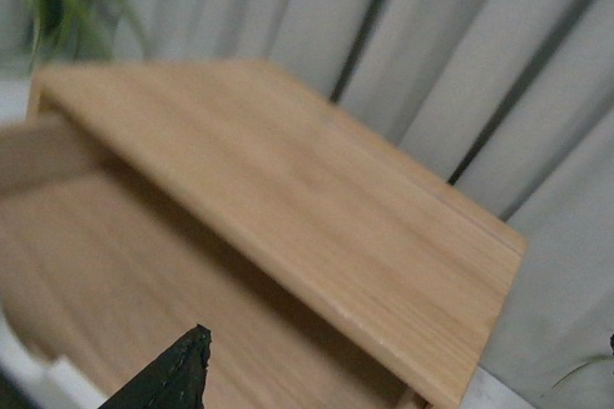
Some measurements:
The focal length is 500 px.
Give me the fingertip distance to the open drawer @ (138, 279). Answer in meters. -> 0.290 metres
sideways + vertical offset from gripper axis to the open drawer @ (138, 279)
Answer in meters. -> left: 0.156 metres / down: 0.137 metres
